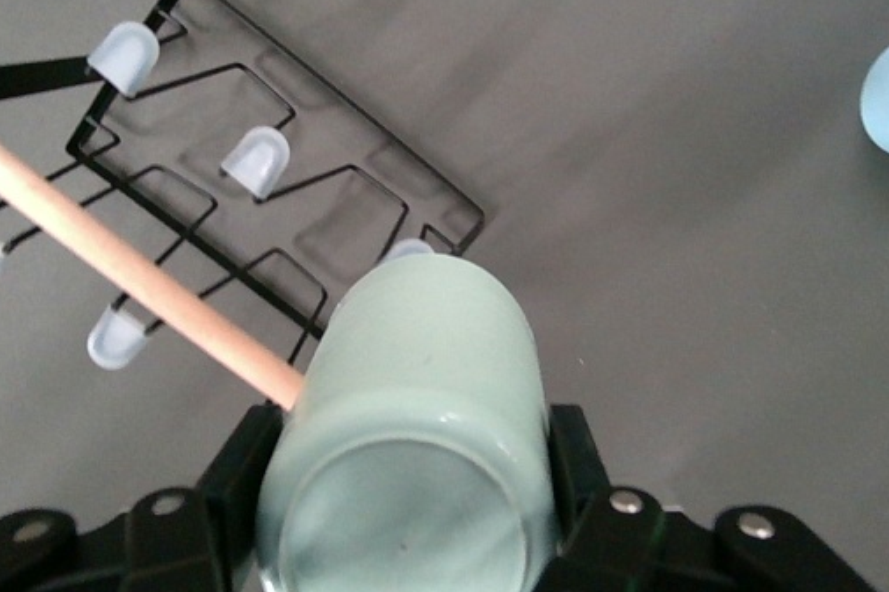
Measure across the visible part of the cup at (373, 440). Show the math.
Real size ≈ 5.0 cm
Endpoints: (280, 440), (545, 440)
Size in the image = 545 − 280 = 265 px
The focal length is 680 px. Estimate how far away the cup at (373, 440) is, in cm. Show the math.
Depth = focal length × real size / size in the image = 680 × 5.0 / 265 = 12.8 cm
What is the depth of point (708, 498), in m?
0.47
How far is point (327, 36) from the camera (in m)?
0.40
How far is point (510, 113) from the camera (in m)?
0.41
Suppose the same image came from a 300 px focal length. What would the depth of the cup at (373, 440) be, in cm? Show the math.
Depth = focal length × real size / size in the image = 300 × 5.0 / 265 = 5.7 cm
